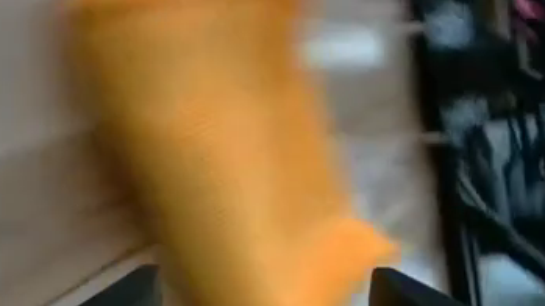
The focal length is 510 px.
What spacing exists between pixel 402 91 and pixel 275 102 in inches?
11.53

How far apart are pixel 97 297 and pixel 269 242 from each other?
0.111 metres

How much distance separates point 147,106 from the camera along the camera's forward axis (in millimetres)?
158

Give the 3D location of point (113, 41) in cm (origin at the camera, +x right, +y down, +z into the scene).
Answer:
(-4.8, -3.4, 15.3)

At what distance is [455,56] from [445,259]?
0.215 meters

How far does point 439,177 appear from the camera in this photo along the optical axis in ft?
1.787

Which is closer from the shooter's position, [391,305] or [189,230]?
[391,305]

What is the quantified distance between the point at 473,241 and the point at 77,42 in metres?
0.499

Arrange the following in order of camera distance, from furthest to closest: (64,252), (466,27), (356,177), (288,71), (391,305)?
(466,27) > (356,177) > (288,71) > (64,252) > (391,305)

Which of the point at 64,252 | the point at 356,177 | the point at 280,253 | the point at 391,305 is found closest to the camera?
the point at 391,305

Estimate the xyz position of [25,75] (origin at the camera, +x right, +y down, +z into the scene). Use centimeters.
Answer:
(-7.1, -2.2, 14.2)

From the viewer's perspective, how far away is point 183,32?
0.166 m

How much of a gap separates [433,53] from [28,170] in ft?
1.461

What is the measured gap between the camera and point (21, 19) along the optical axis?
144 mm

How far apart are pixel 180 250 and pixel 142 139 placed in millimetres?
42

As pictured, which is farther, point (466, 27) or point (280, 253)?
point (466, 27)

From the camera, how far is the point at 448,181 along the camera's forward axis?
54.2 cm

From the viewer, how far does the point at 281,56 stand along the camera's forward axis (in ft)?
0.702

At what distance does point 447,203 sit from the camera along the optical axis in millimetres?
549

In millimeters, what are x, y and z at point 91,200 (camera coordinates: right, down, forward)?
(-58, 15, 156)

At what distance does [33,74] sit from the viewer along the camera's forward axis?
0.145 meters

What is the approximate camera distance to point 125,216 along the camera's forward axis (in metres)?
0.167

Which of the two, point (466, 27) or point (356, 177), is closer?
point (356, 177)
